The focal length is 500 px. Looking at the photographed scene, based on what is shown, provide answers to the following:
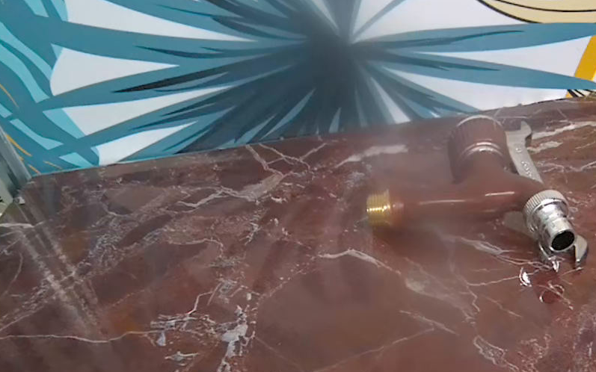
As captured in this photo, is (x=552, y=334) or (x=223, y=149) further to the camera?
(x=223, y=149)

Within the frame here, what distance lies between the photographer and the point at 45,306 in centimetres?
31.3

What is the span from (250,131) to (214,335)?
0.227 m

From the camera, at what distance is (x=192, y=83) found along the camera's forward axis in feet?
1.457

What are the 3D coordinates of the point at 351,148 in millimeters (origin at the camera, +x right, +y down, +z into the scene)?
(44, -25, 396)

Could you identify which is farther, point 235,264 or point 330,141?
point 330,141

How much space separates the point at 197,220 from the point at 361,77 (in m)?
0.179

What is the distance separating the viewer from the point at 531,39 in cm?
41.0

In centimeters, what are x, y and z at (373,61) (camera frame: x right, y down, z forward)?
(6.4, -9.2, 42.6)

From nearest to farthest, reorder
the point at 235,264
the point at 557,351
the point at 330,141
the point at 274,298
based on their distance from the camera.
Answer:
the point at 557,351 < the point at 274,298 < the point at 235,264 < the point at 330,141

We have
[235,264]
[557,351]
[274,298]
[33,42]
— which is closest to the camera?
[557,351]

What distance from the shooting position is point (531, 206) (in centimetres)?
26.1

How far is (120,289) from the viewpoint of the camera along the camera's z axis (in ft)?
1.027

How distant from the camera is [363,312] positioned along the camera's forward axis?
0.258m

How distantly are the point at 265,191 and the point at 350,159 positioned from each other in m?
0.067

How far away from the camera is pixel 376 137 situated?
40.1 centimetres

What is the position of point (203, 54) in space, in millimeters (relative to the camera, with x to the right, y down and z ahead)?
(-72, -93, 432)

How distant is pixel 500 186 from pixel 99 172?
31.3cm

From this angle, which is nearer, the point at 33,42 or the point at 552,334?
the point at 552,334

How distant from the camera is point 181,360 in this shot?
258 millimetres

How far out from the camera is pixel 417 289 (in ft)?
0.865

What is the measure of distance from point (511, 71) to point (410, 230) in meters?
0.198

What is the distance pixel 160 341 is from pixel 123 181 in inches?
6.91
